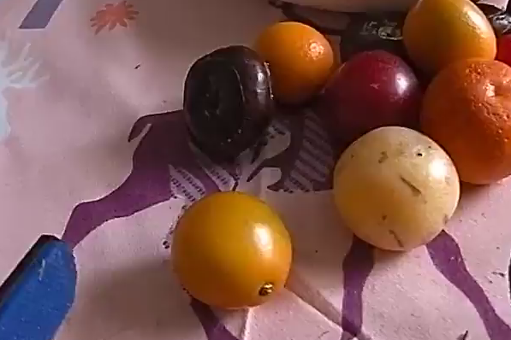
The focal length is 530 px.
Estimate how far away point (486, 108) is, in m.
0.17
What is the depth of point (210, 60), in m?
0.21
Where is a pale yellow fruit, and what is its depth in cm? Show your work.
Location: (395, 188)
Opposite edges: (350, 144), (439, 233)
Apparent span = √((439 - 350)² + (233 - 144)²) = 126 px
Physical span ≈ 4.1 cm
Distance from the camera = focal length × physical span / apparent span = 530 × 4.1 / 126 = 17.2 cm
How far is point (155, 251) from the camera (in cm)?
18.2
